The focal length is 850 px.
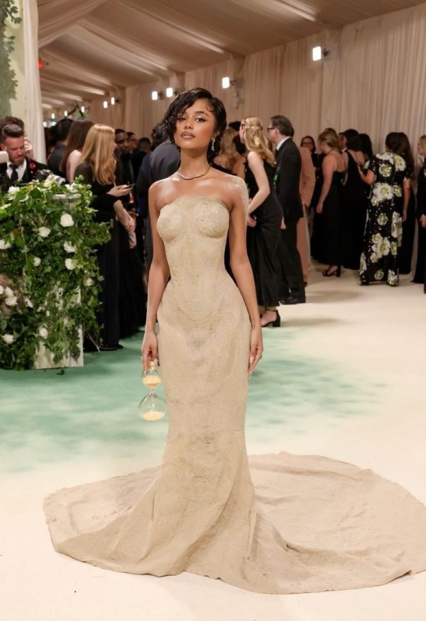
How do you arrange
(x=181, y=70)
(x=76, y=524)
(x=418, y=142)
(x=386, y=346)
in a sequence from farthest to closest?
1. (x=181, y=70)
2. (x=418, y=142)
3. (x=386, y=346)
4. (x=76, y=524)

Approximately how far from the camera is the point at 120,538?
2.91 metres

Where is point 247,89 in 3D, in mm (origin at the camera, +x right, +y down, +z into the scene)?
(607, -3854, 14812)

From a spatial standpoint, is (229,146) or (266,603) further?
(229,146)

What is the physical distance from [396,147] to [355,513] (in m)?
7.32

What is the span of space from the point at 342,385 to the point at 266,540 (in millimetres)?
2544

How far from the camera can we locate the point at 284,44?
13.5 metres

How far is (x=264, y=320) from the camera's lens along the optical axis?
705 cm

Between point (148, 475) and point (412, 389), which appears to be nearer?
point (148, 475)

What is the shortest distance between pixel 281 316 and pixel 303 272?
195cm

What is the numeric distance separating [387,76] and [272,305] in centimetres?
533

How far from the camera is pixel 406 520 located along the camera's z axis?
3.23m

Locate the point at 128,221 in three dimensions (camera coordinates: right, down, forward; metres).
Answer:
(-0.63, -0.67, 6.39)

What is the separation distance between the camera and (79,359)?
5691 millimetres

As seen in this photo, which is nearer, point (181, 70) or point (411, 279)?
point (411, 279)

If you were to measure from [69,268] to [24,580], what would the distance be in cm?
289

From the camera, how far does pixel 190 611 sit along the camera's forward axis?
8.51 feet

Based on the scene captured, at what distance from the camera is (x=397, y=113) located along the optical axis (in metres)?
10.9

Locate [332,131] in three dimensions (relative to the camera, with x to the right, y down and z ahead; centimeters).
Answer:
(146, -219, 1037)

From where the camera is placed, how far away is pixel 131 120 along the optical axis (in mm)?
20406

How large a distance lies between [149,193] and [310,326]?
4.41m

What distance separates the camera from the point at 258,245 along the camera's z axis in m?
6.96

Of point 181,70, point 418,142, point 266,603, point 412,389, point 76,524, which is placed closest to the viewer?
point 266,603
